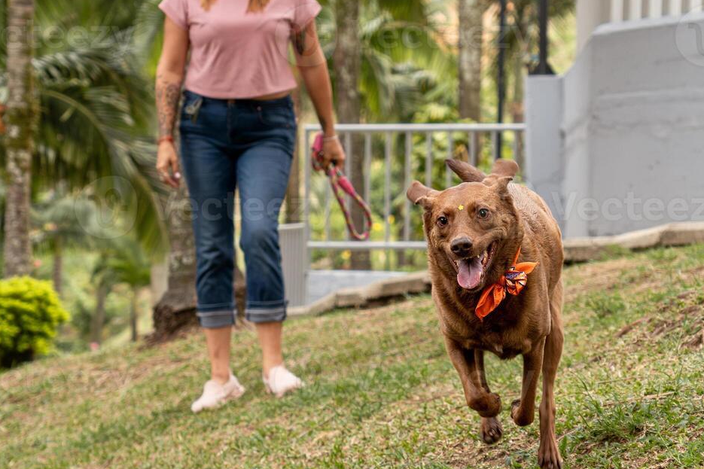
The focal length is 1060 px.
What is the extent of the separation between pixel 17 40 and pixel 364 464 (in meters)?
10.9

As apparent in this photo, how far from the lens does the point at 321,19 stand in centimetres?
2494

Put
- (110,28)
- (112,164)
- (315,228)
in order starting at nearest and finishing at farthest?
(112,164)
(110,28)
(315,228)

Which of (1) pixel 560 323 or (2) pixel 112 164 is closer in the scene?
(1) pixel 560 323

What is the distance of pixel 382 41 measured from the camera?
24170mm

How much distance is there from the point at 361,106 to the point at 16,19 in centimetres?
1242

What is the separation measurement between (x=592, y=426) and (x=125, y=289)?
39.5 meters

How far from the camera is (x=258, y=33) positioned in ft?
18.0

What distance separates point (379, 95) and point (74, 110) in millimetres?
7501

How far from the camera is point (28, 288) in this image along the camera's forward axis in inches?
474

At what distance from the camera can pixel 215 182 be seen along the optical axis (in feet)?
18.4

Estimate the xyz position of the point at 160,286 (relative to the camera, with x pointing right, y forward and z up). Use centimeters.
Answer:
(-406, 2242, -110)

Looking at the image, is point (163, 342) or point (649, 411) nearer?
point (649, 411)

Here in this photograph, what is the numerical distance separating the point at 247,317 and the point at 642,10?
178 inches

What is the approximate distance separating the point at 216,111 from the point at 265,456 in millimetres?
1838

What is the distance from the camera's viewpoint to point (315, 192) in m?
32.3

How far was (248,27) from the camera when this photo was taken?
216 inches

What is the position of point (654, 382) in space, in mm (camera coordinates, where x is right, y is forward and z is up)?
(1198, 4178, -584)

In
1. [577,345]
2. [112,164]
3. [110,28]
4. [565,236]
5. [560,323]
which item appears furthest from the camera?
[110,28]

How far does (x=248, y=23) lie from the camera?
548 centimetres

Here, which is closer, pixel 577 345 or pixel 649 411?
pixel 649 411

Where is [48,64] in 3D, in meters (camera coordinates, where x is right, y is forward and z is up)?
(-5.50, 19.20, 3.09)

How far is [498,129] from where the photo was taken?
402 inches
